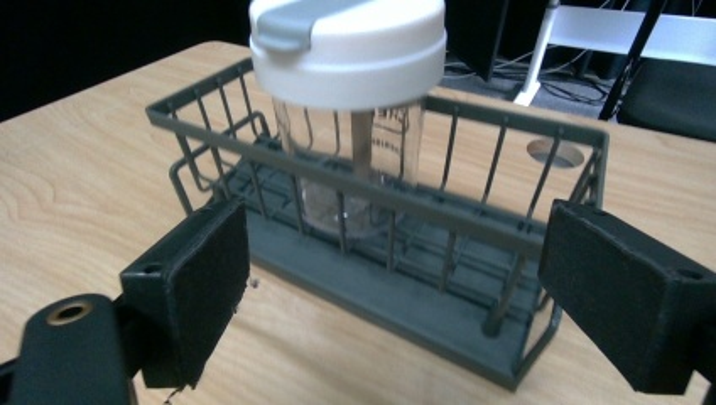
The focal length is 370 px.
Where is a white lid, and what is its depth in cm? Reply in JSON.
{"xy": [348, 54], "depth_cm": 12.9}
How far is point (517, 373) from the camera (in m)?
0.176
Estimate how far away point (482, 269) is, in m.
0.210
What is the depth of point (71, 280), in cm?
24.4
